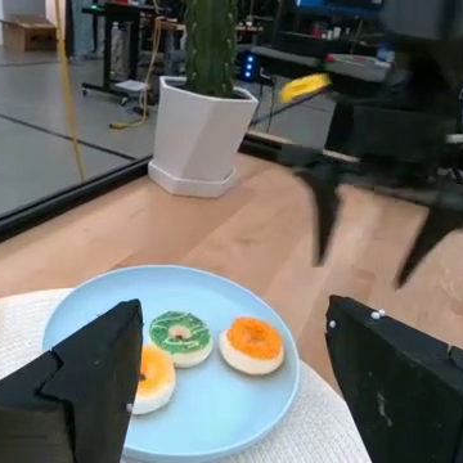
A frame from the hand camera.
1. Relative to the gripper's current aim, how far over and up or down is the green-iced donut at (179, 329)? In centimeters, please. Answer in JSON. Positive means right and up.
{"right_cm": -2.1, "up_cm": -12.3}
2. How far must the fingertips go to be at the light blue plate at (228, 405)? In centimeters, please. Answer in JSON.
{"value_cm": 20.3}
